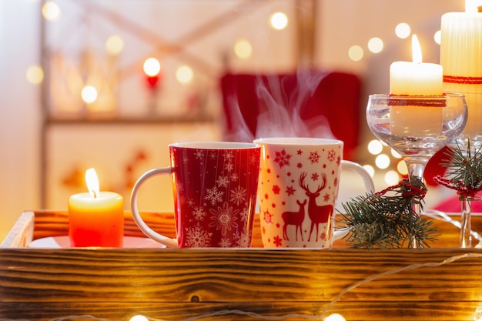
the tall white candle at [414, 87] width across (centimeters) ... 4.9
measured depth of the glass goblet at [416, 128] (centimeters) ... 94.9
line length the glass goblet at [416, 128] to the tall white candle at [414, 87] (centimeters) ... 4.2
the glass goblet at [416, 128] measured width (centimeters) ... 8.8
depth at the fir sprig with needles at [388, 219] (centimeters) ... 95.5
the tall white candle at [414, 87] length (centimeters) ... 9.6
